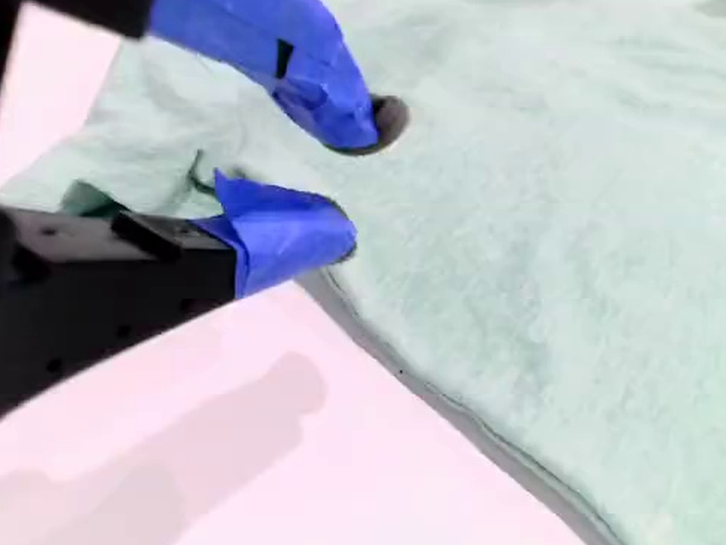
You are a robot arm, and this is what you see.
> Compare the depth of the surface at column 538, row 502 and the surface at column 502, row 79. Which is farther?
surface at column 502, row 79
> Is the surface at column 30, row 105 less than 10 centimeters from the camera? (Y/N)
N
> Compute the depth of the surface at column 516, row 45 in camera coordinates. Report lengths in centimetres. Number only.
25.5
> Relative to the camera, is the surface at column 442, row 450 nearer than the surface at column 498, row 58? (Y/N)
Y
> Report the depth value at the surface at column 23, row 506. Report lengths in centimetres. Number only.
13.6
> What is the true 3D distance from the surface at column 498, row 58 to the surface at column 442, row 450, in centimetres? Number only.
17.8
